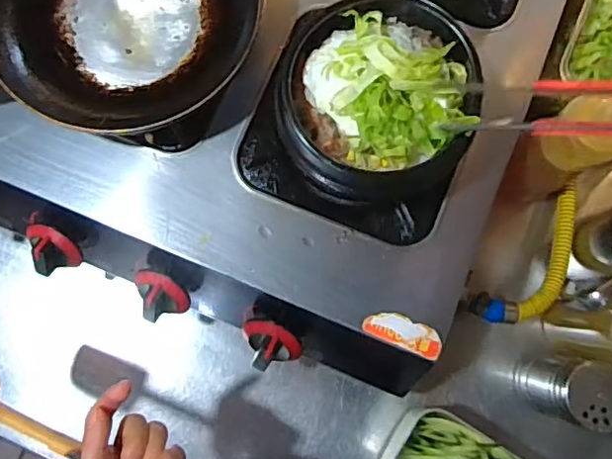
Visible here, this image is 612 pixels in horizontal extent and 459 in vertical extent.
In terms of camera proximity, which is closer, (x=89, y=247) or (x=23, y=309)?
(x=89, y=247)

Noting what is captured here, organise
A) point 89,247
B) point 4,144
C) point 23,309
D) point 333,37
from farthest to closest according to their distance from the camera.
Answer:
point 23,309 → point 89,247 → point 4,144 → point 333,37

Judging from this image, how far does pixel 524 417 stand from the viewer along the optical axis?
0.624 meters

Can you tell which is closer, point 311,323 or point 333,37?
point 333,37

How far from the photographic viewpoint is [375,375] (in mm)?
537

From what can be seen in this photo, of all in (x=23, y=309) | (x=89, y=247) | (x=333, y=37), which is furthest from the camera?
(x=23, y=309)

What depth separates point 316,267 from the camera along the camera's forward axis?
49.2cm

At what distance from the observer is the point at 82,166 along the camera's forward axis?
496mm

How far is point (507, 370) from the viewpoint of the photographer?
631 millimetres

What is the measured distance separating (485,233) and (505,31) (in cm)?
21.9

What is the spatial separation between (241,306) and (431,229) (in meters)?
0.187

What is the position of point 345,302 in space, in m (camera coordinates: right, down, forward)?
(0.033, 0.062, 0.491)

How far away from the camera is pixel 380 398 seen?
61.4cm

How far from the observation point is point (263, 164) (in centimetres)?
49.8

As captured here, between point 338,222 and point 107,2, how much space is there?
285 millimetres

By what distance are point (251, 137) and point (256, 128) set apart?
1.0cm

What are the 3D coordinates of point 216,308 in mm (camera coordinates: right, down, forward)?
(-85, 74, 532)

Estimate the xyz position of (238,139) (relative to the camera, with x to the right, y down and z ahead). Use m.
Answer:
(-0.060, -0.080, 0.501)

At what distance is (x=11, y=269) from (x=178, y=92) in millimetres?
300

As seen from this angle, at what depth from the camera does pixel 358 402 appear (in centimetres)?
61.3

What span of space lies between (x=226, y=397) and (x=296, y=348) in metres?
0.151

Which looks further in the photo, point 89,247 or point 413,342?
point 89,247

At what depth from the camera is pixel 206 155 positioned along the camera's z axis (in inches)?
19.73
